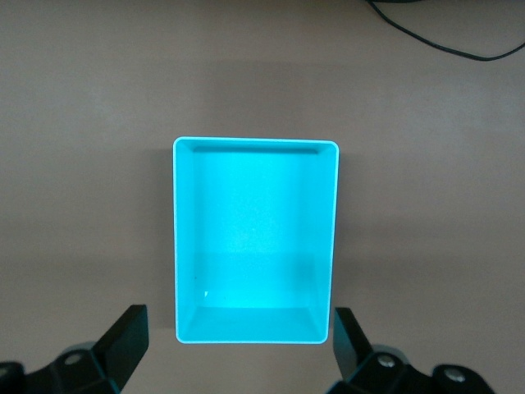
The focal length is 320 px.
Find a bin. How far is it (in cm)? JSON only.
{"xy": [177, 246], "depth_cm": 47.3}
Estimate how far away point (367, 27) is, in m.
0.54
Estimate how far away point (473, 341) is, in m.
0.61
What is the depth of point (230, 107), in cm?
54.6
